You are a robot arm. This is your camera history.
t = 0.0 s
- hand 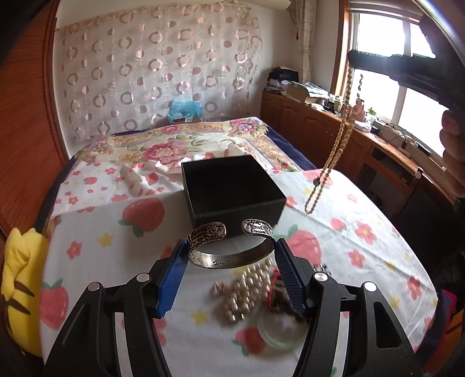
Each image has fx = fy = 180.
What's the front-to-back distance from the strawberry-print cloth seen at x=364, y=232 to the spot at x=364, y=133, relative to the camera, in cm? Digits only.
73.6
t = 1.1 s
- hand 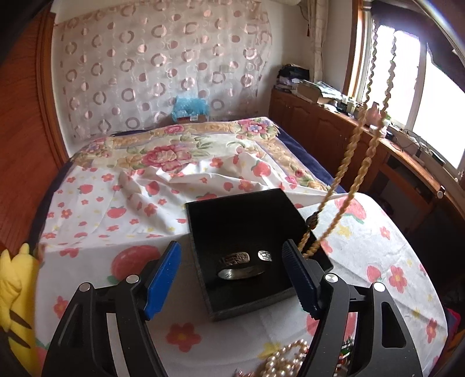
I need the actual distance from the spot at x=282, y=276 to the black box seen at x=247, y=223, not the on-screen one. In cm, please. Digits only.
8.6
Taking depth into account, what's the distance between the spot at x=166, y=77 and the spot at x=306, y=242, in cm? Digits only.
187.6
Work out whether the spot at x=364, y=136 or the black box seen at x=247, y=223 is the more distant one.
spot at x=364, y=136
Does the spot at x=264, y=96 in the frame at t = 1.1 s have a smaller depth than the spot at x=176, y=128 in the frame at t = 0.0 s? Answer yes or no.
No
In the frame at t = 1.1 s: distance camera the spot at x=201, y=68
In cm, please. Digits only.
145.3
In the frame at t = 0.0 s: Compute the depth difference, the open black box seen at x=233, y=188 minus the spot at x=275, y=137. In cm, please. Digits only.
-89.5
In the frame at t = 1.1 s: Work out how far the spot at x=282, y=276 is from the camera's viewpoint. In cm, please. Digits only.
19.4
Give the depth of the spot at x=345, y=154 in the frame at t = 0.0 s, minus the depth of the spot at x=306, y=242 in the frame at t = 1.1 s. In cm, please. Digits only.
100.5
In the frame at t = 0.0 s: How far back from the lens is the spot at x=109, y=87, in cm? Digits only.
125.0
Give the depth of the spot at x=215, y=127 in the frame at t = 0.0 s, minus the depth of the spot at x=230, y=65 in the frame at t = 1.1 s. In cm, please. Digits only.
-23.5
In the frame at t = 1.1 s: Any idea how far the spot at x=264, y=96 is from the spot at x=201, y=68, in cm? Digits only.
80.9
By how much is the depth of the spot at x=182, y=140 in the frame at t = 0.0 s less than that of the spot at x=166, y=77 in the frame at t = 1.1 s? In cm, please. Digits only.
28.9
